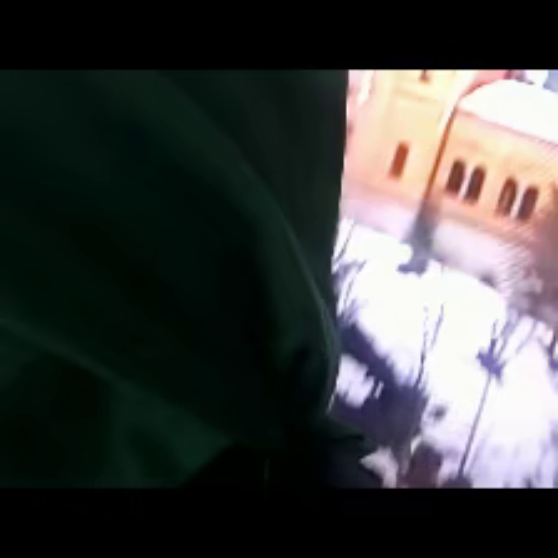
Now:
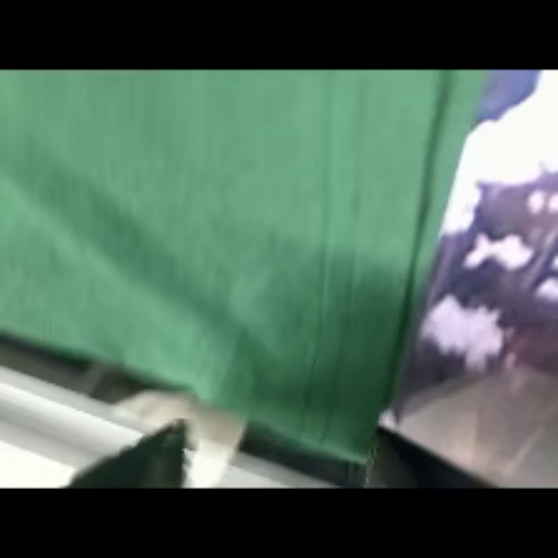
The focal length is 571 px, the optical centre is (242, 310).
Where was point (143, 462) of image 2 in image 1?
on the gripper
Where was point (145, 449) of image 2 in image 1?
on the gripper
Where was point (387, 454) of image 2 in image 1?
on the gripper
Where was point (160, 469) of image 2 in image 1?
on the gripper
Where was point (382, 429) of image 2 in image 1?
on the gripper
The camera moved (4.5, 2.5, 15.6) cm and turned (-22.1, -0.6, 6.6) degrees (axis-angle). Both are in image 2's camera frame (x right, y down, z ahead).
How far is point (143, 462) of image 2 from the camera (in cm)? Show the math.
In image 1: it moves with the camera, so can't triangulate
Estimated depth ≈ 15.2 cm
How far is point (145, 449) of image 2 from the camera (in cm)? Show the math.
In image 1: it moves with the camera, so can't triangulate
Estimated depth ≈ 16.2 cm
